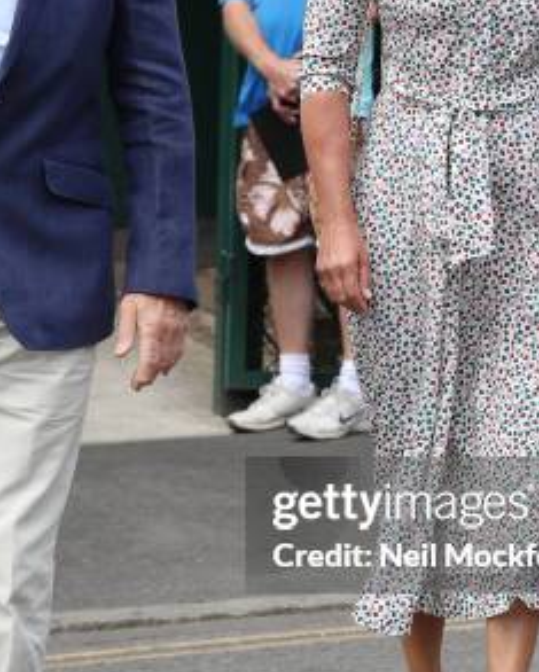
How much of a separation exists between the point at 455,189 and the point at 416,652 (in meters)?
0.94

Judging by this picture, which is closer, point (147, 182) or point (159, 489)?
point (147, 182)

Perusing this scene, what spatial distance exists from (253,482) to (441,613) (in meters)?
3.44

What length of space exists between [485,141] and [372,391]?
0.56 metres

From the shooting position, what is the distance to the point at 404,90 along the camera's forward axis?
5877 millimetres

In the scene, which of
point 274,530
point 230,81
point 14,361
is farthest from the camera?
point 230,81

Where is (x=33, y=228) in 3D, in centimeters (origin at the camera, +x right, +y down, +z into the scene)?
(-40, -18, 520)

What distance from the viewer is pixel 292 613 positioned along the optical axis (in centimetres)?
795

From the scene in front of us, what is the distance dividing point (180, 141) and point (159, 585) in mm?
2964

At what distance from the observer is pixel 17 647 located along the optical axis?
5.12 meters

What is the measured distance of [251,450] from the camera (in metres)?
9.81

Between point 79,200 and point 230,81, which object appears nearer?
point 79,200

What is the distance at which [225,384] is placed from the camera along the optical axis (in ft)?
33.9

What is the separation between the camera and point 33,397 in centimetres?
519

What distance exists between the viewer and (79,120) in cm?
526

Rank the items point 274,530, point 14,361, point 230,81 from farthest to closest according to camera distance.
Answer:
point 230,81 → point 274,530 → point 14,361

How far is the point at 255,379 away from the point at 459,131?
4.58 m

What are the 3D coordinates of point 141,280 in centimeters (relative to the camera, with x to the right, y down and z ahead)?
(-22, -10, 528)

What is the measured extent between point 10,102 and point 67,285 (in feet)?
1.09

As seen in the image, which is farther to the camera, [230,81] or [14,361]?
[230,81]

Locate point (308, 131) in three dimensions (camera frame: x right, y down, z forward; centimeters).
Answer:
(8, -40, 588)

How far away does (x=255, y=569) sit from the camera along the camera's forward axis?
326 inches

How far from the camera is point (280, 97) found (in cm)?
970
